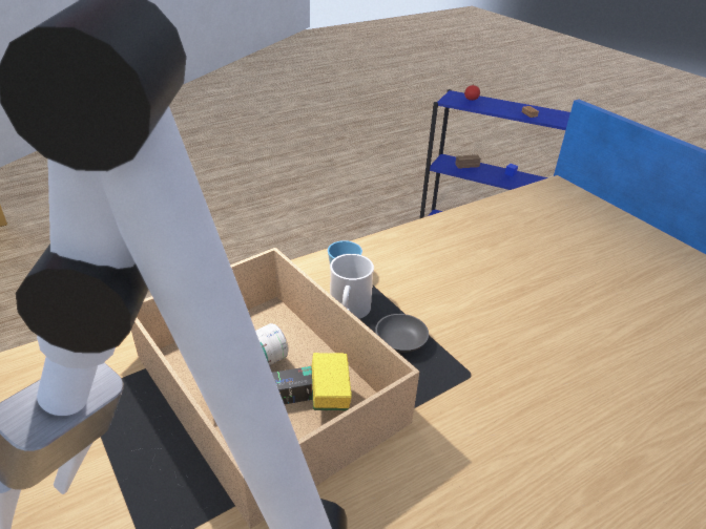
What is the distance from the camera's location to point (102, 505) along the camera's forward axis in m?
0.79

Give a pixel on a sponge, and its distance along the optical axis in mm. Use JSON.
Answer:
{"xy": [330, 381], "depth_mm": 894}

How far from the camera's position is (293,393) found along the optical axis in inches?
36.77

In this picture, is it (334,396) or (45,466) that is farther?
(334,396)

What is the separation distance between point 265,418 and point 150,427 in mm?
521

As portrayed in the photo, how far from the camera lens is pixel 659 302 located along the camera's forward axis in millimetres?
1201

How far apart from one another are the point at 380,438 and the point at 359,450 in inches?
1.65

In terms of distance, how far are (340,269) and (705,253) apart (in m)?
0.85

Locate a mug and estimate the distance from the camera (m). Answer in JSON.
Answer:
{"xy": [352, 289], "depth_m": 1.076}

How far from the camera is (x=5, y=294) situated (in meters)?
2.26

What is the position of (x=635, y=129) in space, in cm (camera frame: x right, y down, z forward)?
(67.2, -32.2, 140.4)

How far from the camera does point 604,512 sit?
0.82m

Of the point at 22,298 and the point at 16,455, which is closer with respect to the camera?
the point at 22,298

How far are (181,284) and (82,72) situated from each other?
14.5cm

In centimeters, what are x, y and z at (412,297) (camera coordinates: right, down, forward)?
(12.1, 6.8, 118.6)

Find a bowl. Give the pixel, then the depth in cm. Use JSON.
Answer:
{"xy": [402, 332], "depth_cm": 109.4}

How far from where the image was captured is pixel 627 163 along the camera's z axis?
4.745 feet

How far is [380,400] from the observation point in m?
0.83

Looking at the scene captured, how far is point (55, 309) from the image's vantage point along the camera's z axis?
37.5cm
